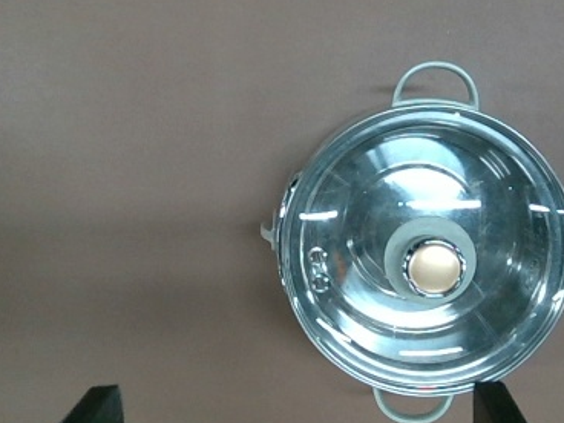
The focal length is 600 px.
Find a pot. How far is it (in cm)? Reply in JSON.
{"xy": [426, 259], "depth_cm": 43.3}
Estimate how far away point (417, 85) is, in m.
0.606
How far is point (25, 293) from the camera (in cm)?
63.5
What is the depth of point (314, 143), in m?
0.614
